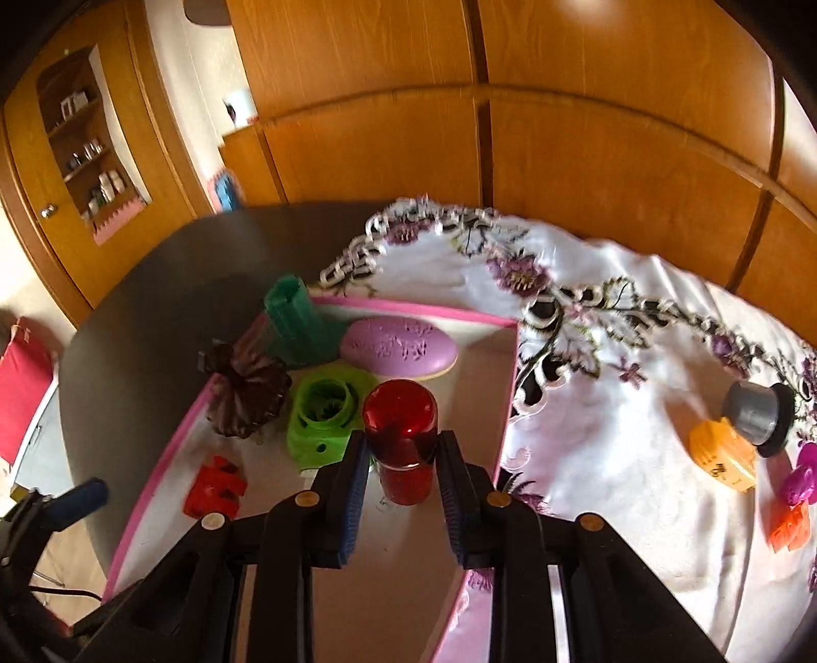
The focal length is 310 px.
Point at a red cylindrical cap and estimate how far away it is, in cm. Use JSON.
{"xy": [402, 433], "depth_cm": 10.4}
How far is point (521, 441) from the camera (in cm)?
16.8
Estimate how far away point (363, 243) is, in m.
0.331
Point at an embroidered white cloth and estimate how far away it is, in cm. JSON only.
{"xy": [587, 408], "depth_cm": 16.9}
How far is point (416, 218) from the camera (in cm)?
34.7
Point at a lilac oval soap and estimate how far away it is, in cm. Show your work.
Position in the image: (398, 349)
Edges: (340, 344), (458, 351)
Span in pixels = √((458 - 340)² + (351 - 344)²) = 118 px
Real span ≈ 7.5 cm
Distance = focal length · real span / span in pixels = 310 · 7.5 / 118 = 19.7 cm
